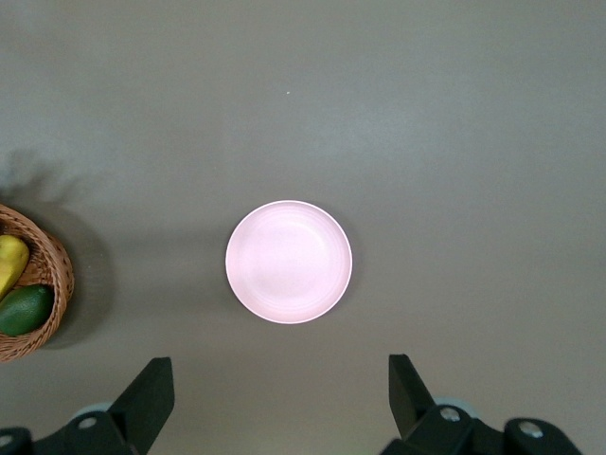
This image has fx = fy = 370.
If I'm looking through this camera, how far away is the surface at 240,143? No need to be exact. 57 cm, roughly.
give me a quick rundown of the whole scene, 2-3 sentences A pale pink plate sits alone on a plain grey surface. At the left edge there's a partly visible wicker basket with a yellow fruit, likely a banana, and a dark green avocado-like one. Two black gripper fingers show along the bottom.
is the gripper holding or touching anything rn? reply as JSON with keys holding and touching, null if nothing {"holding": null, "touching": null}
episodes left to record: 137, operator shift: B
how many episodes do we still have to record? There are 137 episodes left to record.
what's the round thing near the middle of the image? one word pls Plate
